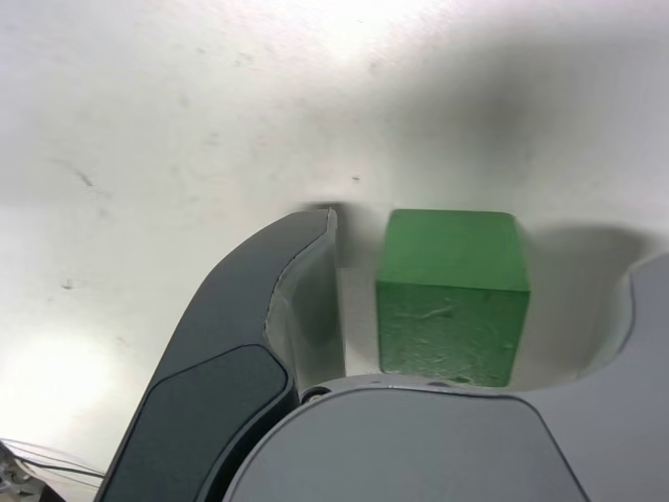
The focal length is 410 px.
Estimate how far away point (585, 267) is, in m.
0.137
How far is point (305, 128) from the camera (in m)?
0.131
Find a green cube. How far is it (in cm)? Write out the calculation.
Position in the image: (452, 281)
Edges: (377, 293), (528, 301)
Apparent size = sqrt((528 - 377)^2 + (301 - 293)^2) = 151 px
Physical size ≈ 3.9 cm
Distance = focal length * physical size / apparent size = 410 * 3.9 / 151 = 10.6 cm
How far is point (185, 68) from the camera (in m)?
0.128
